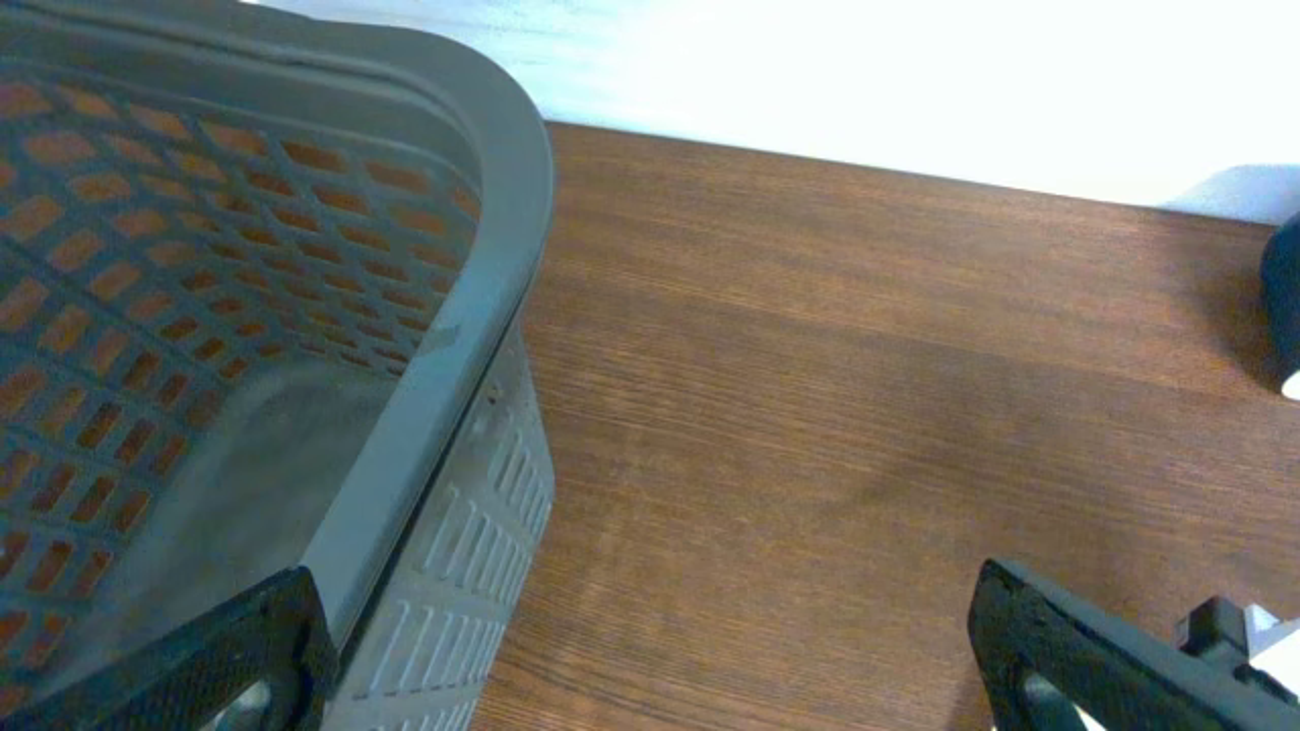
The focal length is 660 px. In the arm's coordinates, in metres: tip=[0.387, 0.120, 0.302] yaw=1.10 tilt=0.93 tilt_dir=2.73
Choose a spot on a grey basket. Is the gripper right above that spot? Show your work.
Grey basket: at (265, 275)
Spot straight below the gripper: (688, 678)
Error right in the image: about -0.232 m
Error up in the image: about 0.197 m
Image right, in the arm's axes = (cos(yaw), sin(yaw)) = (cos(1.10), sin(1.10)) = (0.454, 0.891)
Image up, in the arm's axes = (-sin(yaw), cos(yaw)) = (-0.891, 0.454)
Move = error right * image right + error up * image up = -0.232 * (0.454, 0.891) + 0.197 * (-0.891, 0.454) = (-0.281, -0.117) m
Goal = tip + move = (0.387, 0.120) + (-0.281, -0.117) = (0.106, 0.003) m
Distance to move = sqrt((-0.281)^2 + (-0.117)^2) = 0.304 m
Lined up (within 0.02 m)? 0.304 >= 0.02, so no
